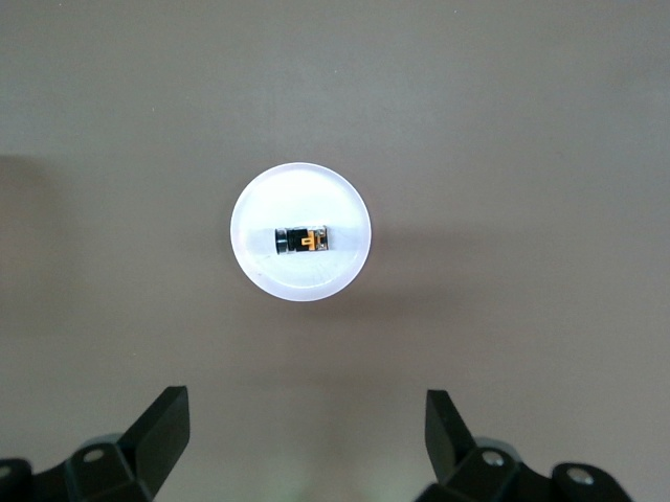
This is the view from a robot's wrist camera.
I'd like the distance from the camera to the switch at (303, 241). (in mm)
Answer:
514
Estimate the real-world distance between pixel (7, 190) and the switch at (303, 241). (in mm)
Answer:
417
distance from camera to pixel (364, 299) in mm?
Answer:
567
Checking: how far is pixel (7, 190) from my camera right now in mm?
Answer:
551
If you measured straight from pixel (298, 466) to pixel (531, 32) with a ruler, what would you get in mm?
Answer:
685
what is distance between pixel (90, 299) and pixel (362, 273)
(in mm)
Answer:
394
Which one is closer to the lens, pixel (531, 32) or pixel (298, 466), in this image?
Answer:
pixel (531, 32)
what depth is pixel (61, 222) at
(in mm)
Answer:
558
